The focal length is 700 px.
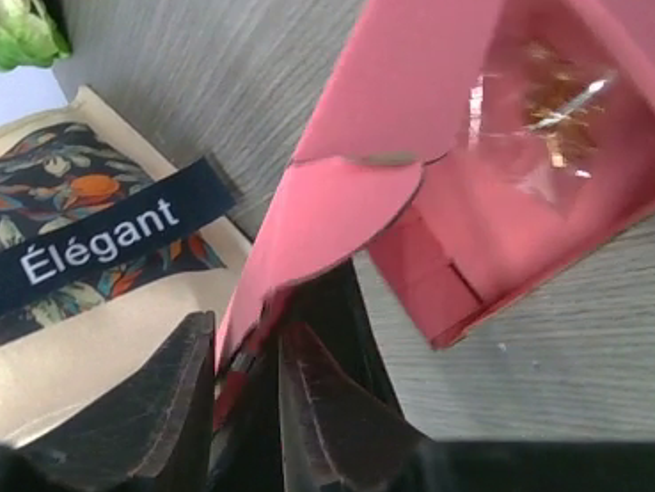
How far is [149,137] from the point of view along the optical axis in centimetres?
48.8

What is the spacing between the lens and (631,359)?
196 mm

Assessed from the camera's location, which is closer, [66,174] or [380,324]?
[380,324]

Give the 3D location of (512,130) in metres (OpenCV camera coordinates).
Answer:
(0.048, -0.030, 0.189)

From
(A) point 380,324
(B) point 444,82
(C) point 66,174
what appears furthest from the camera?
(C) point 66,174

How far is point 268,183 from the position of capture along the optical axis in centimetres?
34.9

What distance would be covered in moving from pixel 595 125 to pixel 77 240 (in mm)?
278

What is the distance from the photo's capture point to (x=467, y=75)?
0.131 m

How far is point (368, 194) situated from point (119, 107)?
1.447 feet

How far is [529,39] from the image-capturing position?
169 millimetres

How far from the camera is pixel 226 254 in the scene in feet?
1.331

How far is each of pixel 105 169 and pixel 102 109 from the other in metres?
0.117

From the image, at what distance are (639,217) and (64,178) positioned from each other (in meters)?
0.359

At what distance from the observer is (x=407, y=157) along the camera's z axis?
126mm

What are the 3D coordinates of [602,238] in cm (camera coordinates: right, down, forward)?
(6.6, -0.2, 17.5)

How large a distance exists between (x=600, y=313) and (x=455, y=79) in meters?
0.098

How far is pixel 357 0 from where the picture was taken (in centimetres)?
22.5

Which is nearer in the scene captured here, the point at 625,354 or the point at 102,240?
the point at 625,354

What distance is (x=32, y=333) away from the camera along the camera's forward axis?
0.345 m

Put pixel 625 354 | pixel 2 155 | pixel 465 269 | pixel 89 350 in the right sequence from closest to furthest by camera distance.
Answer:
pixel 625 354 → pixel 465 269 → pixel 89 350 → pixel 2 155

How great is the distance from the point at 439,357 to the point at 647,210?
134mm

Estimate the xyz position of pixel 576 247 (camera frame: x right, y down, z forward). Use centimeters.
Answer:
(6.4, 0.0, 18.7)

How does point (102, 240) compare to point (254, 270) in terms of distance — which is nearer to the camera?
point (254, 270)
